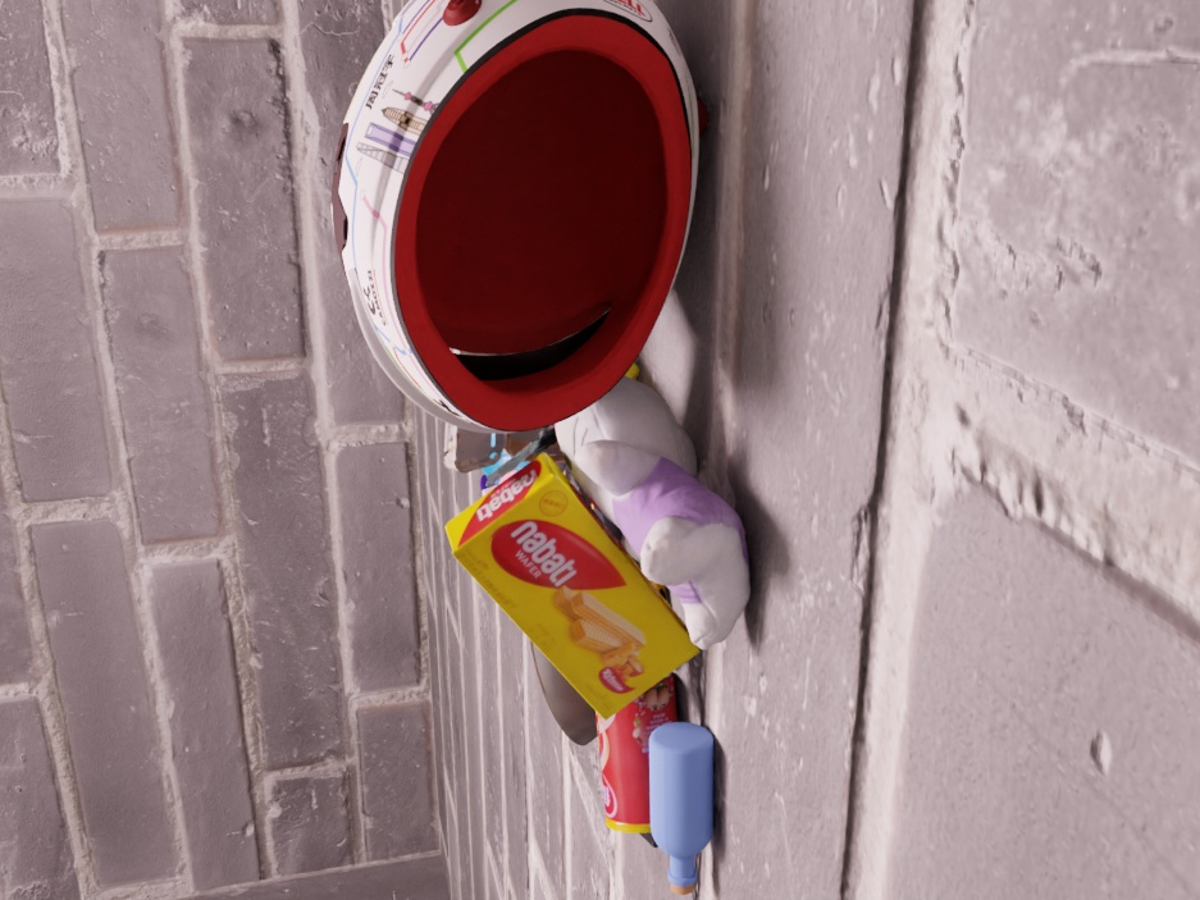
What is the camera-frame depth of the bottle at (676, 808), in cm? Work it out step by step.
Opposite edges: (681, 721), (681, 894)
Real span parallel to the image plane ≈ 13.1 cm
Apparent span = 894 - 721 = 173 px
Focal length ≈ 1180 px
Distance = focal length × real span / apparent span = 1180 × 13.1 / 173 = 89.4 cm
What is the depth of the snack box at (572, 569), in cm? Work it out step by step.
Opposite edges: (489, 488), (649, 690)
Real span parallel to the image plane ≈ 18.8 cm
Apparent span = √((649 - 489)² + (690 - 488)²) = 258 px
Distance = focal length × real span / apparent span = 1180 × 18.8 / 258 = 86.0 cm
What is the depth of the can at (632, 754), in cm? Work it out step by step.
Opposite edges: (668, 676), (628, 833)
Real span parallel to the image plane ≈ 13.2 cm
Apparent span = √((668 - 628)² + (833 - 676)²) = 162 px
Distance = focal length × real span / apparent span = 1180 × 13.2 / 162 = 96.1 cm
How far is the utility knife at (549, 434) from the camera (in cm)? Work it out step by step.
Opposite edges: (481, 470), (640, 366)
Real span parallel to the image plane ≈ 14.4 cm
Apparent span = √((640 - 481)² + (470 - 366)²) = 190 px
Distance = focal length × real span / apparent span = 1180 × 14.4 / 190 = 89.4 cm
